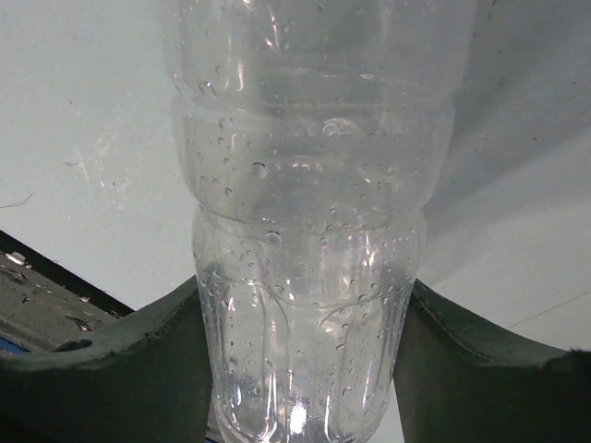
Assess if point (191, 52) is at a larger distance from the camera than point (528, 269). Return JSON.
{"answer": false}
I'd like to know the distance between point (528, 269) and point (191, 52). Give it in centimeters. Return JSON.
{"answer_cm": 15.3}
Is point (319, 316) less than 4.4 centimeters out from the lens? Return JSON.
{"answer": false}
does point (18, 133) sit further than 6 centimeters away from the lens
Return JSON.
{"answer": true}
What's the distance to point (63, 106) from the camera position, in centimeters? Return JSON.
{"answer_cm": 13.2}
